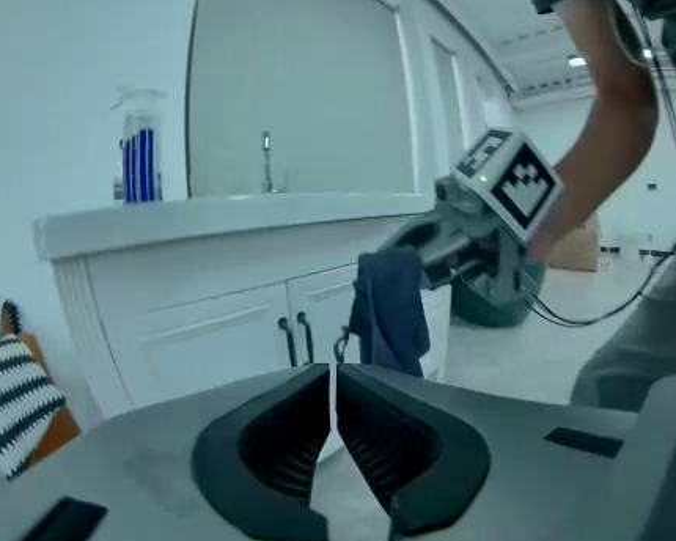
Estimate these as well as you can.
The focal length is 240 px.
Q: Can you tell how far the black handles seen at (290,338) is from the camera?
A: 0.445 meters
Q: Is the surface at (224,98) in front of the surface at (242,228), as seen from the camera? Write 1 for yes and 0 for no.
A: 0
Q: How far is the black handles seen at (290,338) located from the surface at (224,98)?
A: 1.060 meters
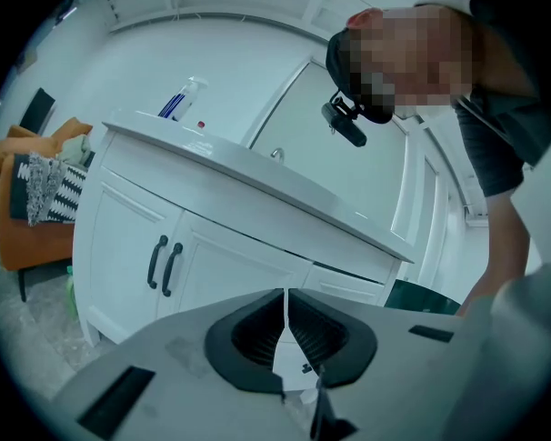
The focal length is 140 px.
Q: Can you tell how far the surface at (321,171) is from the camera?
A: 1.021 meters
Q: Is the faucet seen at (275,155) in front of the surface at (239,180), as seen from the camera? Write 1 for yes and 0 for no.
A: 0
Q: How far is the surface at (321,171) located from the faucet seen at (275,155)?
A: 0.603 meters
